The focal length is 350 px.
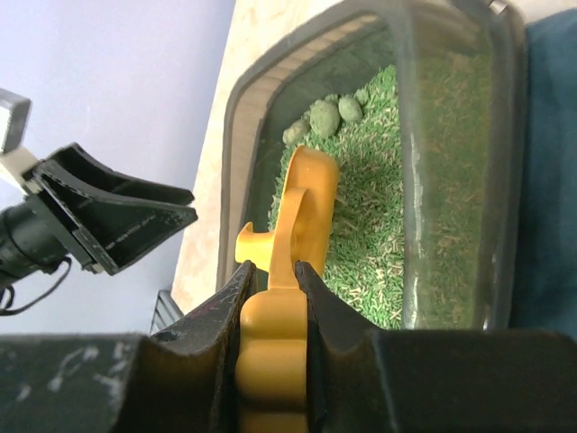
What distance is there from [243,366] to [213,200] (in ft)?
1.789

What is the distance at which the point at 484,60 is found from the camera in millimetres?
170

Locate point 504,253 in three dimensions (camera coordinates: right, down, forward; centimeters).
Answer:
(10.0, 1.6, 16.2)

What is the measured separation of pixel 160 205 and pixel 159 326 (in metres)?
0.525

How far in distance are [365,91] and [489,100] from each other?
158 mm

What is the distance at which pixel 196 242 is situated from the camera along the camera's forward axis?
0.645 m

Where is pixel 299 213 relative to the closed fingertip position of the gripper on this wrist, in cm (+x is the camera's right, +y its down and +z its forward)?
(1.0, -2.3, 4.5)

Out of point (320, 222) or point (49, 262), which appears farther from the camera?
point (49, 262)

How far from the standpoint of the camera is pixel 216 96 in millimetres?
678

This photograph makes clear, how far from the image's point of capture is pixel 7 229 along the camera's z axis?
278 mm

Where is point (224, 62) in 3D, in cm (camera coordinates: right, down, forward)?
(-12.2, -30.1, 67.6)

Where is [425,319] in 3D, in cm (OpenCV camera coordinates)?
(6.1, 4.5, 15.7)

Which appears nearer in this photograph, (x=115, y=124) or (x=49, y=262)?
(x=49, y=262)

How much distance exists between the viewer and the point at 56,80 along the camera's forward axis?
0.607 metres

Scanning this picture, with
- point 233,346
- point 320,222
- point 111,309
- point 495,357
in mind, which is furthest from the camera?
point 111,309

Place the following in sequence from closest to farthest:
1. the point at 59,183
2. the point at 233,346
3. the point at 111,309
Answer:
1. the point at 233,346
2. the point at 59,183
3. the point at 111,309

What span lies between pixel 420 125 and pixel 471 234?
5.5 centimetres

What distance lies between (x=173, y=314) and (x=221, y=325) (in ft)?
2.143

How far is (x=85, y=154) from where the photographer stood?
12.88 inches

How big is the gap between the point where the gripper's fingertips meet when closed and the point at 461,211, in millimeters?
88

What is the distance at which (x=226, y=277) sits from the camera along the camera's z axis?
0.353 metres

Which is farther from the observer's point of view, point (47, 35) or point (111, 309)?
point (111, 309)

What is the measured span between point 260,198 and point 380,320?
0.603 feet

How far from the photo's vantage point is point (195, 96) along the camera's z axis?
73.5 cm

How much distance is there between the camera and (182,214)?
0.308m

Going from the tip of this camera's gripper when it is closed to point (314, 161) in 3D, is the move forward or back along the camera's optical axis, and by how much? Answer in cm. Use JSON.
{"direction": "forward", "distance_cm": 5.6}

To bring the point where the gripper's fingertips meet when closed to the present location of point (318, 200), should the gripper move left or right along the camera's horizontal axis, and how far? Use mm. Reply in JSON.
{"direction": "right", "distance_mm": 21}
